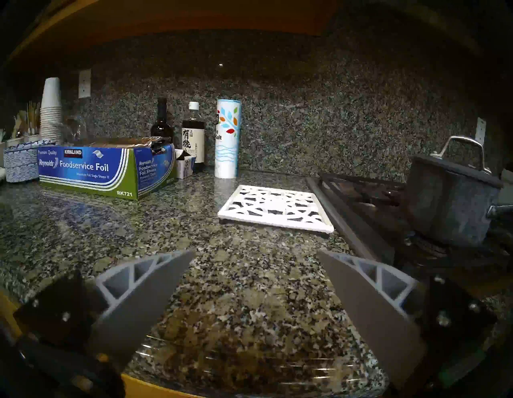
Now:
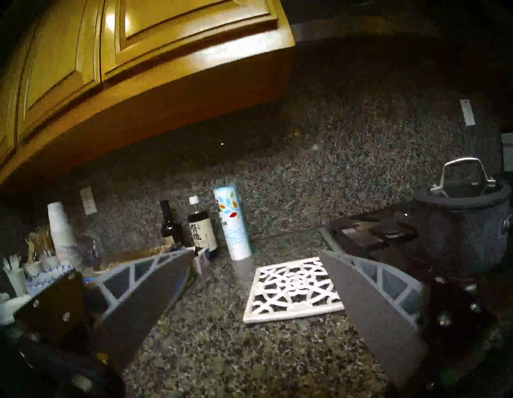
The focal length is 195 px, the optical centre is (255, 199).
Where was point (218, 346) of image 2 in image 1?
[187, 230]
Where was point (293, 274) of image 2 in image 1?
[273, 196]
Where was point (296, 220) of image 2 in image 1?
[287, 162]
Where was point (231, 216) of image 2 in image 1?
[228, 131]
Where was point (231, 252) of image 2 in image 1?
[217, 169]
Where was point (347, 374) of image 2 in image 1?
[308, 280]
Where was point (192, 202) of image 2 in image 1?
[191, 107]
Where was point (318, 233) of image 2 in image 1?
[304, 180]
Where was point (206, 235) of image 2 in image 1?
[197, 146]
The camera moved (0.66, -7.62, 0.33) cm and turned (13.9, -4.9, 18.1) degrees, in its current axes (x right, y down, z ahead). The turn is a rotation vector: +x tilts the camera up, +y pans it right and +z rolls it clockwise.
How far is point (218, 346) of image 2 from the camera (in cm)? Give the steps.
Match in image 1: (187, 230)
Lens distortion: too large to triangulate
Estimated depth ≈ 25.2 cm
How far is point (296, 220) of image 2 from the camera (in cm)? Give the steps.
Match in image 1: (287, 162)
Lens distortion: small
Corrected for the turn = (287, 162) rotated by (-13.9, 4.9, -18.1) degrees = (298, 198)
Shift in y = 198 − 220 = -22 px
Pixels from centre = 198 − 199 = -1 px
Depth = (focal length × move down − pixels from centre × move ahead) / shift = (195 × (-7.62) − (-1) × 0.33) / (-22) = (-1485.9 − (-0.33)) / (-22) = -1485.57 / (-22) = 67.5 cm
